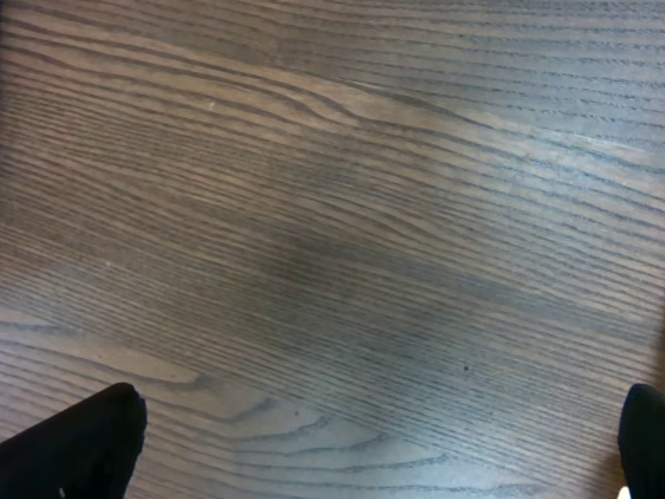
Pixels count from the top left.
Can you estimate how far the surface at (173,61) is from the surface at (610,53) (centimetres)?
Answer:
Roughly 20.3 centimetres
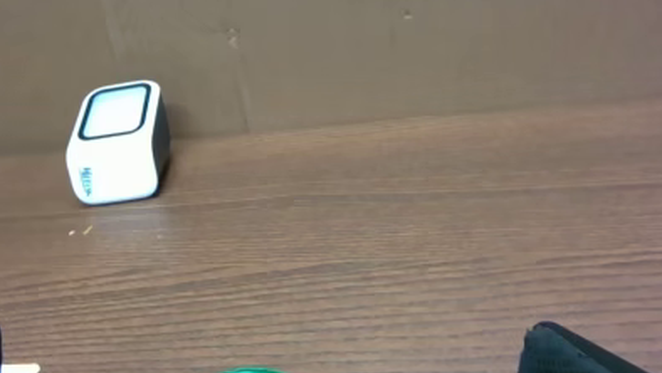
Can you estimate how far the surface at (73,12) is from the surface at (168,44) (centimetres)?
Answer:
Roughly 12.1 centimetres
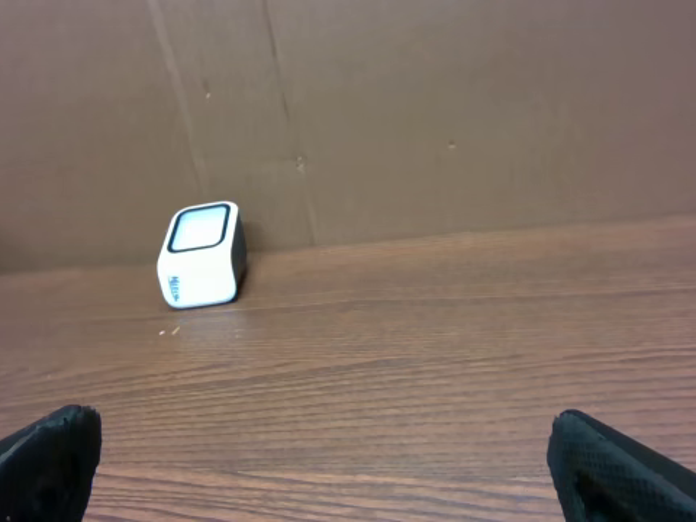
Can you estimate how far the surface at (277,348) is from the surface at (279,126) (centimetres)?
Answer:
Roughly 29.3 centimetres
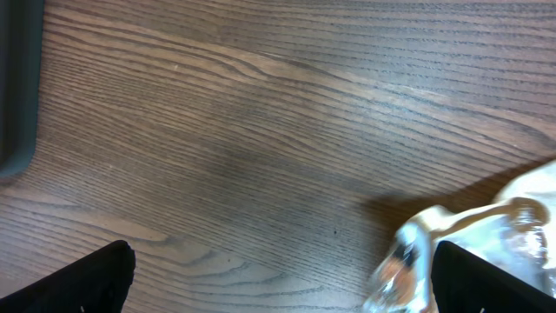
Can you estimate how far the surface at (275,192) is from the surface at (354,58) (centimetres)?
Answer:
Roughly 11.4 centimetres
